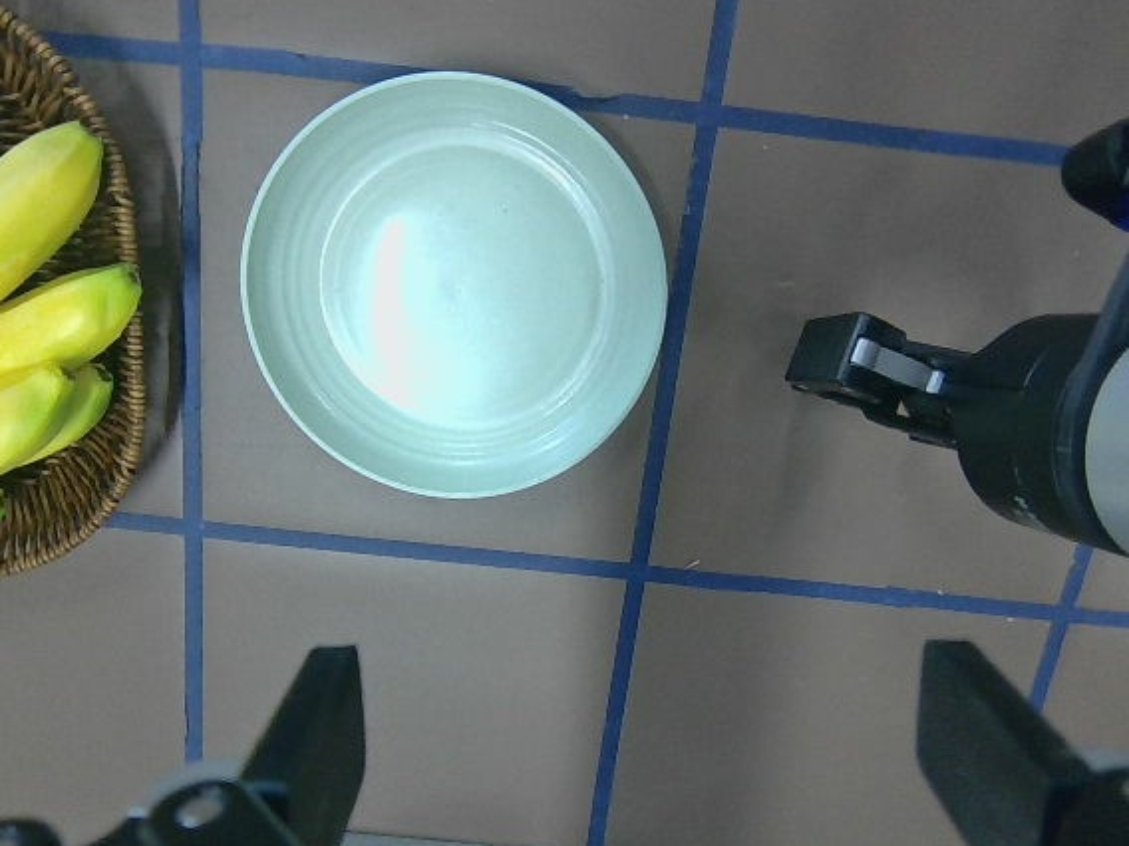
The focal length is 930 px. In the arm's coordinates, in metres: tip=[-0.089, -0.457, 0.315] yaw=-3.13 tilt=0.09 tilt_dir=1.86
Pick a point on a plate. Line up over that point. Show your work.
Plate: at (458, 269)
Spot straight below the gripper: (593, 334)
Offset right in the image ≈ -0.064 m
Offset up in the image ≈ 0.033 m
Image right, in the arm's axes = (cos(yaw), sin(yaw)) = (cos(-3.13), sin(-3.13)) = (-1.000, -0.012)
Image up, in the arm's axes = (-sin(yaw), cos(yaw)) = (0.012, -1.000)
Move = offset right × image right + offset up × image up = -0.064 × (-1.000, -0.012) + 0.033 × (0.012, -1.000) = (0.064, -0.032) m
Goal = tip + move = (-0.089, -0.457) + (0.064, -0.032) = (-0.025, -0.489) m
Length of the move = √(0.064² + (-0.032)²) = 0.072 m
Lined up before the move (within 0.02 m)? 0.072 ≥ 0.02, so no
